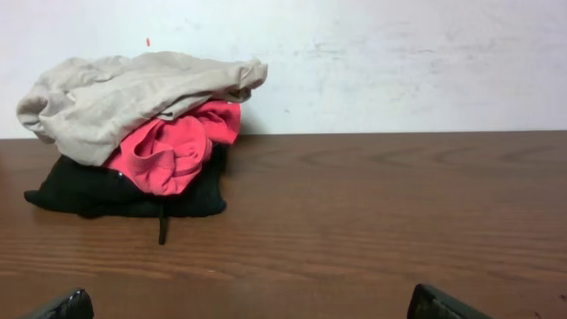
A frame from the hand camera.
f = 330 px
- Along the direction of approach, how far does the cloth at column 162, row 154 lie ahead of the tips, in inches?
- 10.0 inches
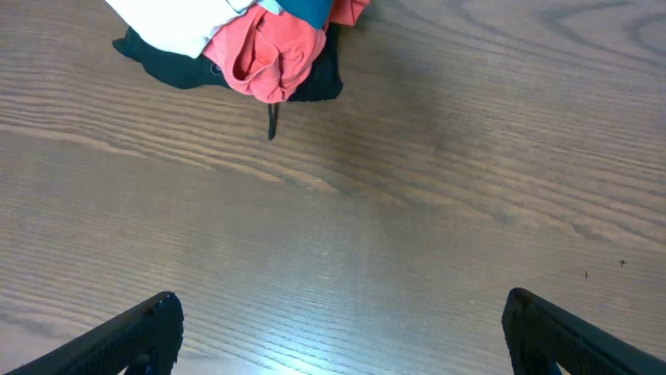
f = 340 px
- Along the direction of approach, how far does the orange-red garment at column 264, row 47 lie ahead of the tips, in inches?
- 9.4 inches
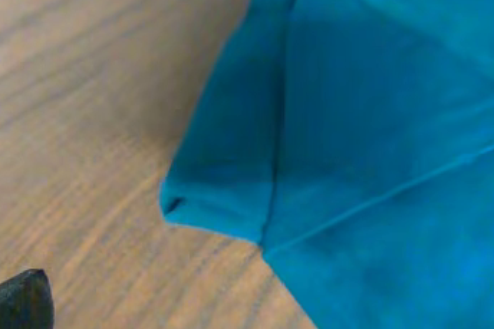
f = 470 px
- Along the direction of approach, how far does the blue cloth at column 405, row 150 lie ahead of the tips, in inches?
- 4.6 inches
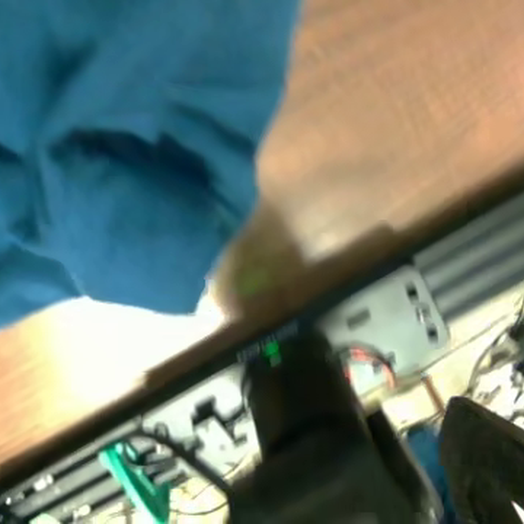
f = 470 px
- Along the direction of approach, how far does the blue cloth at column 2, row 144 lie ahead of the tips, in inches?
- 7.3 inches
